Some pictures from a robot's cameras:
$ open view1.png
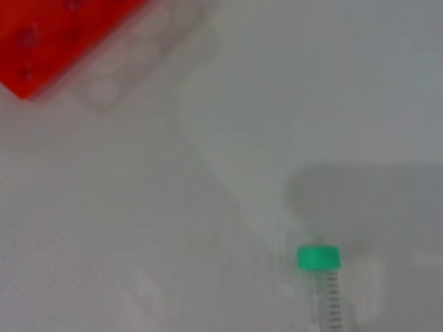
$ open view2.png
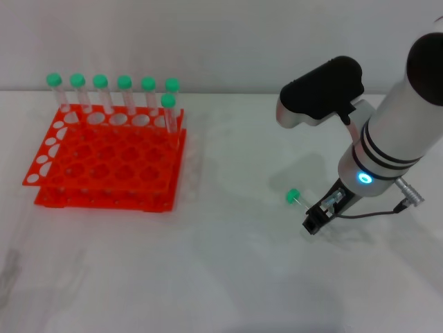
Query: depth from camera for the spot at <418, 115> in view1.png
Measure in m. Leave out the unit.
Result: 0.297
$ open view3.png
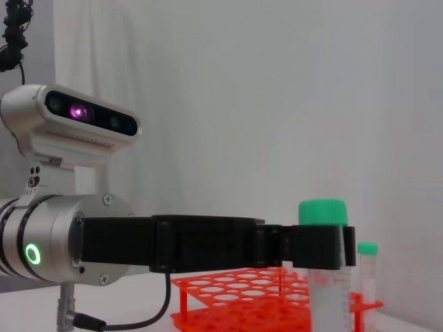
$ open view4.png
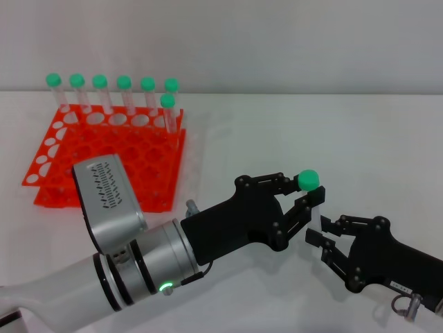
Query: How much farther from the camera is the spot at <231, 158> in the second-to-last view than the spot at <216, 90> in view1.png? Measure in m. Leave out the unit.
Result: 0.584
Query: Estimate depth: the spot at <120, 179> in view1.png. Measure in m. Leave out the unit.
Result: 0.282
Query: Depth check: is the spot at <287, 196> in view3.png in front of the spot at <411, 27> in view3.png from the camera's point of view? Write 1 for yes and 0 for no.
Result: 0
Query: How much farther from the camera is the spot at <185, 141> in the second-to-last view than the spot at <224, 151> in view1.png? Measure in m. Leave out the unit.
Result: 0.746
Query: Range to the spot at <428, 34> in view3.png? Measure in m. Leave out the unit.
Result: 0.534
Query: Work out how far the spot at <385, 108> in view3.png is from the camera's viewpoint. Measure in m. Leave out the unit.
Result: 0.586
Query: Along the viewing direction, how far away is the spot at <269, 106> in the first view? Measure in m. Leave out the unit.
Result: 0.295
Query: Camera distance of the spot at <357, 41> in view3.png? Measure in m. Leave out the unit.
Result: 0.622
